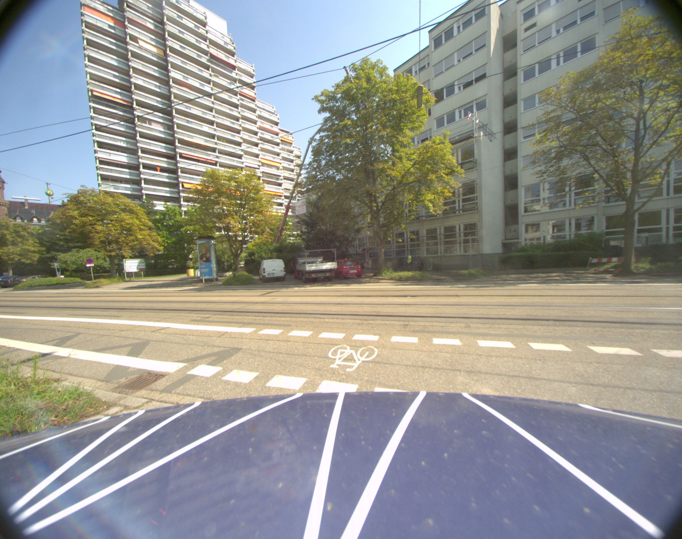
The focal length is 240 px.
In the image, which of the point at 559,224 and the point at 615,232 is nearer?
the point at 615,232

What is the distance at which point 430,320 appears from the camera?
5.53 meters

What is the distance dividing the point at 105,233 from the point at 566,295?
41938 mm

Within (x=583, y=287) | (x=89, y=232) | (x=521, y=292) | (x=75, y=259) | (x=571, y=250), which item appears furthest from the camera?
(x=75, y=259)

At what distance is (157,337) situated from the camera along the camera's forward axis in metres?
5.81

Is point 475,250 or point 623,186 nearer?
point 623,186

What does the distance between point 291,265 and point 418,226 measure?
45.5 ft

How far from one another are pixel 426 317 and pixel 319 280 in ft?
44.5

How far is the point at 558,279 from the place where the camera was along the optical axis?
11.7m

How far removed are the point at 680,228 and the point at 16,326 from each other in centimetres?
3968

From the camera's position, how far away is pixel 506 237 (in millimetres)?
26256

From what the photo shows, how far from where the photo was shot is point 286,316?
702 centimetres

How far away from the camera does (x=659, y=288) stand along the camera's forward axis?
8.06m

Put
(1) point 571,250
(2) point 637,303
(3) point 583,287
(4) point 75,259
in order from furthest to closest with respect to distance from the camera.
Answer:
(4) point 75,259 > (1) point 571,250 > (3) point 583,287 > (2) point 637,303

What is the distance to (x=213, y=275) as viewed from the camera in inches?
870

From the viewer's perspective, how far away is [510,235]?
2589 cm

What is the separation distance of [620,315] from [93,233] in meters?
40.2

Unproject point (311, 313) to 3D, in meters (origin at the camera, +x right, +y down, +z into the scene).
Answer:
(-0.91, 1.24, 7.16)

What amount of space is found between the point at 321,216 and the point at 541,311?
14.3 meters

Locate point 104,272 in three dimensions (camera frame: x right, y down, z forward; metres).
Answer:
(-39.37, 0.02, 39.63)

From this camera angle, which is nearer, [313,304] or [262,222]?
[313,304]

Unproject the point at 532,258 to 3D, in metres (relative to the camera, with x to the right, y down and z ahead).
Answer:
(14.13, -0.98, 17.77)

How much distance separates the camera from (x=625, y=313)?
5.29 metres
